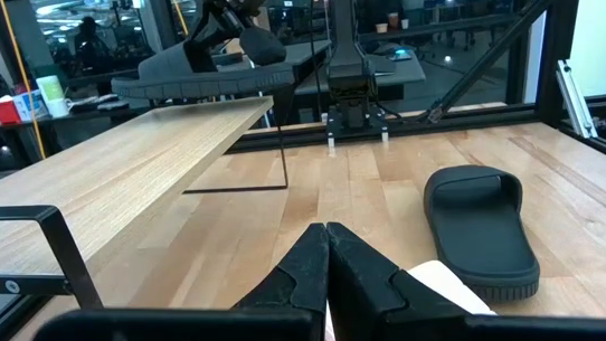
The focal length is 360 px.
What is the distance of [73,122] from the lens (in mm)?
2076

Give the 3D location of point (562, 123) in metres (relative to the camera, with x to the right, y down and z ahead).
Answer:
(0.481, -0.087, 0.679)

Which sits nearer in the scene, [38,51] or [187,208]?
[187,208]

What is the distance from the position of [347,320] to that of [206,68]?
462 millimetres

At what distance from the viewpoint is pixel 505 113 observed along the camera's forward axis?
28.55 inches

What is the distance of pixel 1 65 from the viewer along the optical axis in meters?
3.01

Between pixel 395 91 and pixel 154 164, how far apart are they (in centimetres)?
85.1

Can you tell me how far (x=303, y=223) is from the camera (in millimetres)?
474

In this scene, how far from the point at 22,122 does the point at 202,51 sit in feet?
7.37

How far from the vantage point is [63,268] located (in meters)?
0.16

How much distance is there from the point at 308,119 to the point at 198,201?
22.40 inches

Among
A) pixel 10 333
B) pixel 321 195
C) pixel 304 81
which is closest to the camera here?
pixel 10 333

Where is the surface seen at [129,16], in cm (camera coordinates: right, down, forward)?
(-143.4, -127.1, 293.7)

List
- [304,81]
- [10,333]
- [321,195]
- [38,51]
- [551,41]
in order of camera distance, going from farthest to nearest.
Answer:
[38,51]
[304,81]
[551,41]
[321,195]
[10,333]

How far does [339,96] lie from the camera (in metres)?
0.73

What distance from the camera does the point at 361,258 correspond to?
0.08 metres

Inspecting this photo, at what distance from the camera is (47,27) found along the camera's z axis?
2991 millimetres

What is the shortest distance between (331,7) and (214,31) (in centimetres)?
29.3

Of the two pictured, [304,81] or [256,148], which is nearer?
[256,148]

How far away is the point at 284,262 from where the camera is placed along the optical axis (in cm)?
7.6

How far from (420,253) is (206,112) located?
32.0 cm

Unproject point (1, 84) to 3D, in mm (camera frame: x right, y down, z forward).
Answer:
(-2625, -750, 3052)

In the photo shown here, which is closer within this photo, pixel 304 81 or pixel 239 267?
pixel 239 267
